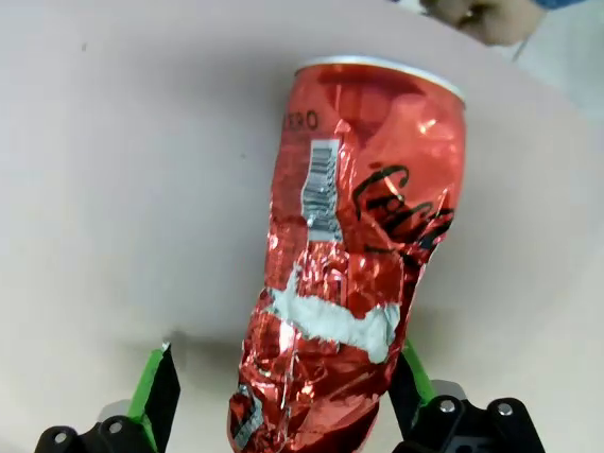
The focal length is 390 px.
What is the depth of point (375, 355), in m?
0.100
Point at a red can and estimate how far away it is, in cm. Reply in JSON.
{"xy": [368, 172], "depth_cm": 8.8}
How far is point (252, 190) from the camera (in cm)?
12.1
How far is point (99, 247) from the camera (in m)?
0.129
